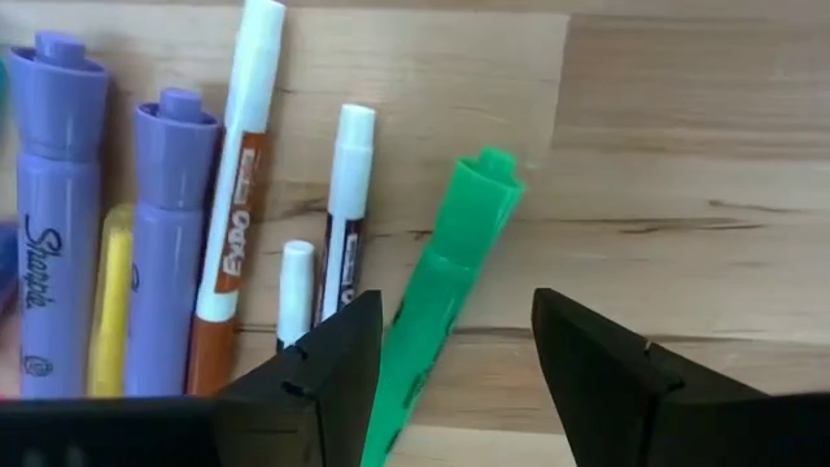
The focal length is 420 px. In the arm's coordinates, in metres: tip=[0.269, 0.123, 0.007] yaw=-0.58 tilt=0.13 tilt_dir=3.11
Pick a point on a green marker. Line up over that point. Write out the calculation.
Green marker: at (448, 278)
Spot straight below the gripper: (462, 293)
Gap right in the picture ~ -0.004 m
Gap up in the picture ~ 0.004 m
Picture right, in the arm's axes = (cos(yaw), sin(yaw)) = (cos(-0.58), sin(-0.58)) = (0.836, -0.548)
Picture up, in the arm's axes = (-sin(yaw), cos(yaw)) = (0.548, 0.836)
Move = gap right * picture right + gap up * picture up = -0.004 * (0.836, -0.548) + 0.004 * (0.548, 0.836) = (-0.001, 0.006) m
Target = tip + move = (0.269, 0.123) + (-0.001, 0.006) = (0.268, 0.129) m
Length of the move = sqrt((-0.001)**2 + 0.006**2) = 0.006 m
Lined up to begin with (within 0.02 m)? 0.006 < 0.02, so yes
